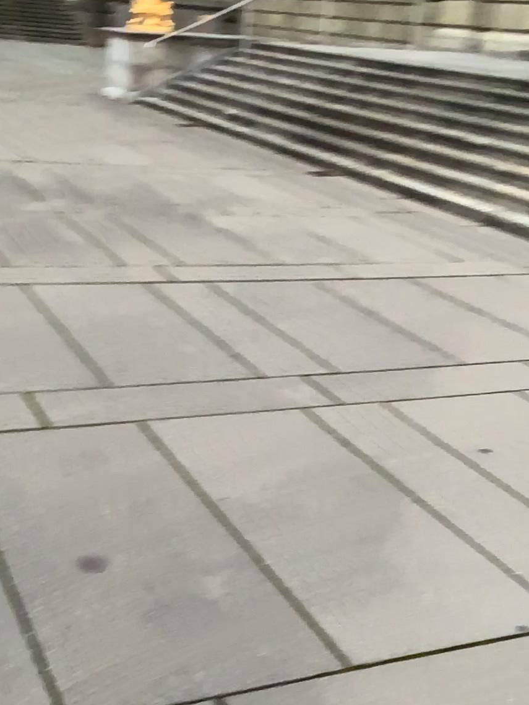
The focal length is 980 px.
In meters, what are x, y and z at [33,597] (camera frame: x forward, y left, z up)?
(2.67, 0.64, -0.68)

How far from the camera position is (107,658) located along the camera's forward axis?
8.04 feet

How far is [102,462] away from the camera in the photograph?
3537 millimetres

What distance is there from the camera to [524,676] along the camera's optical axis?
258cm

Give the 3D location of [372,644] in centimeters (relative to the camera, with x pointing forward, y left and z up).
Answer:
(265, -29, -80)

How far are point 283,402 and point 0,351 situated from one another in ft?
4.37

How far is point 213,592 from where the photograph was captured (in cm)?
281

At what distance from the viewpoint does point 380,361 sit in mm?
4965

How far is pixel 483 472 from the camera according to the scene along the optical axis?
12.6ft

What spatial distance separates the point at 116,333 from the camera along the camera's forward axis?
4.92m

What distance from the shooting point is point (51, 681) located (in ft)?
7.64

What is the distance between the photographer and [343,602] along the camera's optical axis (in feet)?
9.31

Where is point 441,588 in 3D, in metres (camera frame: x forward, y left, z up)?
(2.98, -0.54, -0.72)
